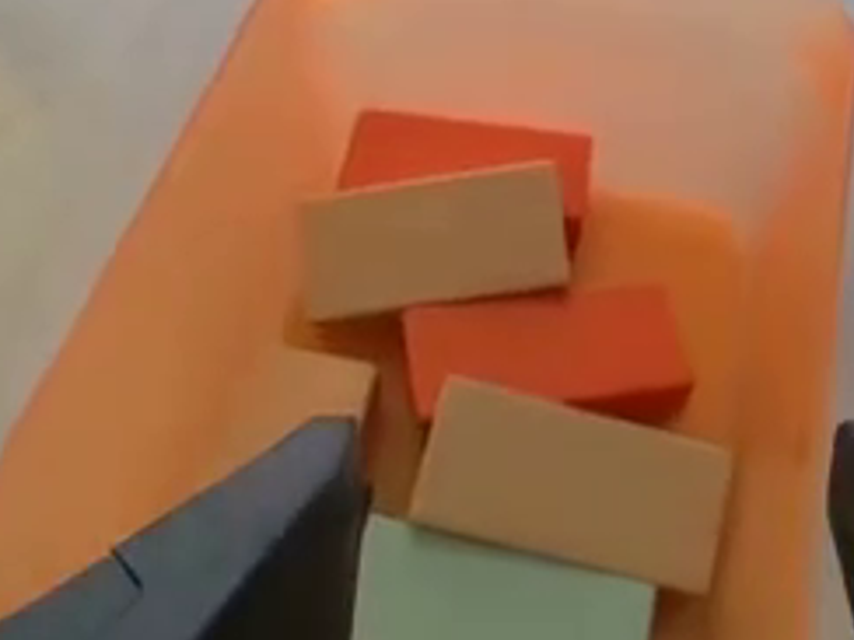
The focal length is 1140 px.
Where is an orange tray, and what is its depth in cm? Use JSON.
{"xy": [432, 12], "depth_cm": 26.8}
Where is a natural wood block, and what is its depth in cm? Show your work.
Location: (572, 484)
Edges: (429, 448), (720, 522)
Size in pixels = √((720 − 429)² + (522 − 448)²) = 300 px
Physical size ≈ 5.9 cm
Depth = focal length × physical size / size in pixels = 1140 × 5.9 / 300 = 22.4 cm
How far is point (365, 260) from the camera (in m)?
0.26
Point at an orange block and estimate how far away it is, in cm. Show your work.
Location: (579, 344)
Edges: (407, 351), (684, 351)
Size in pixels = 684 − 407 = 277 px
Physical size ≈ 6.0 cm
Depth = focal length × physical size / size in pixels = 1140 × 6.0 / 277 = 24.7 cm
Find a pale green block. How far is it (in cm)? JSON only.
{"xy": [495, 631], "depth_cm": 21.2}
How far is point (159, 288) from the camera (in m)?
0.21
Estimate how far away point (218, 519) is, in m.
0.08
